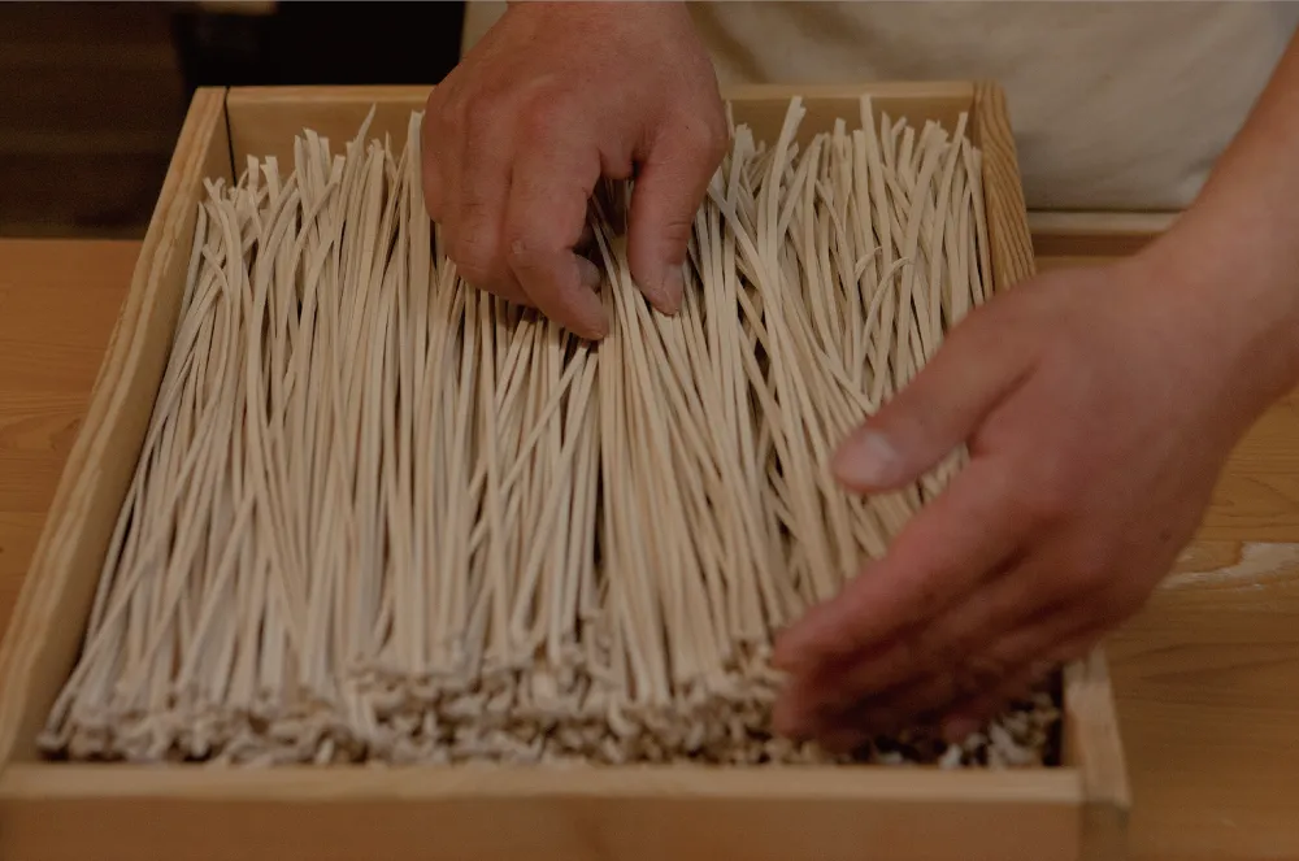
### How long would the bundle of dried noodle at [517, 474] be if I held it up to a ruler (meters)? Tell me briefly.
Around 0.310 m, longest side.

